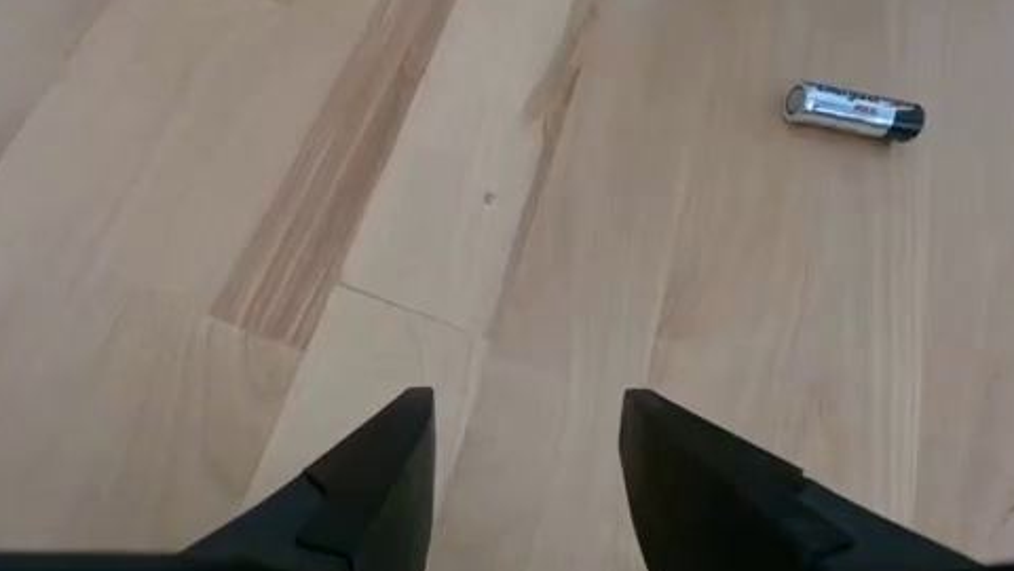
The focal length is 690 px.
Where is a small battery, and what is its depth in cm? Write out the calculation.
Position in the image: (824, 106)
Endpoints: (787, 99), (922, 125)
Span in pixels = √((922 − 787)² + (125 − 99)²) = 137 px
Actual span ≈ 5.2 cm
Distance from the camera = focal length × actual span / span in pixels = 690 × 5.2 / 137 = 26.2 cm
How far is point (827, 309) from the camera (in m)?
0.226
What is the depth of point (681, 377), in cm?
20.7
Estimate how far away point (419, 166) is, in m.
0.210
